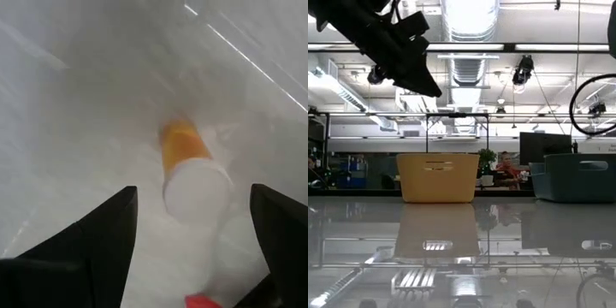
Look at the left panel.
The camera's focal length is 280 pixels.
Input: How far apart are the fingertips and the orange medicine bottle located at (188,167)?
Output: Approx. 2.5 cm.
